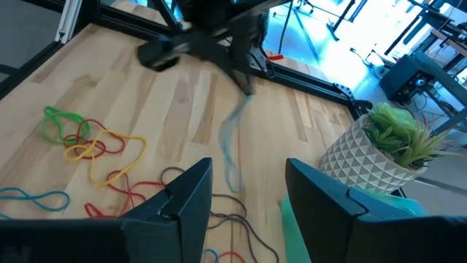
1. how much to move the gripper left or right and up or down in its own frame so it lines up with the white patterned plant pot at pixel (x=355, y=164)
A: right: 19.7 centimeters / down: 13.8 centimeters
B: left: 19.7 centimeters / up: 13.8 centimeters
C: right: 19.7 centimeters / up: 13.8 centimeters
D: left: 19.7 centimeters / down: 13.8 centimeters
A
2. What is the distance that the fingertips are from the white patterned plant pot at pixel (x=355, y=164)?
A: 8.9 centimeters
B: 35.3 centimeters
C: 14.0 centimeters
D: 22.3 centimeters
B
